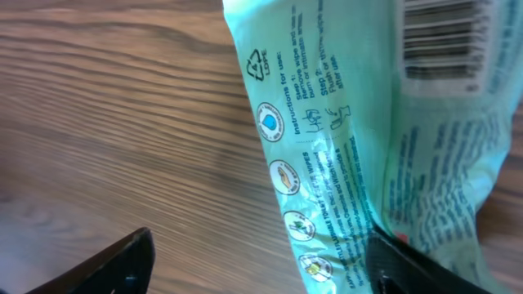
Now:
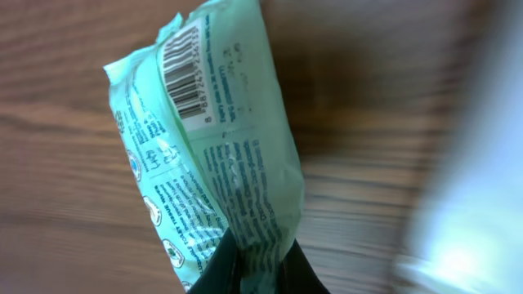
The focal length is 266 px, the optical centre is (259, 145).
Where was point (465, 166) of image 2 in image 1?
out of view
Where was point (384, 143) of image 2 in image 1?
out of view
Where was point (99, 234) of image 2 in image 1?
[263, 198]
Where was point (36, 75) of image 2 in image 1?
out of view
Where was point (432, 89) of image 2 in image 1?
out of view
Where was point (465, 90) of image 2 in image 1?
out of view
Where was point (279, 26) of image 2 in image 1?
out of view
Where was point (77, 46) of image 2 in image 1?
out of view
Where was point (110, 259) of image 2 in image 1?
[269, 228]
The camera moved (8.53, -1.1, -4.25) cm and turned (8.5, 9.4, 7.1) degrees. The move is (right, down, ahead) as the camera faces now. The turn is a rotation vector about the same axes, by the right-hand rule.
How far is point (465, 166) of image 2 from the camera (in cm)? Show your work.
In image 1: out of view, so can't triangulate
Depth by eye ≈ 10.8 cm
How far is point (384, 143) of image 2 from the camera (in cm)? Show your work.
In image 1: out of view, so can't triangulate
Depth by eye ≈ 11.2 cm
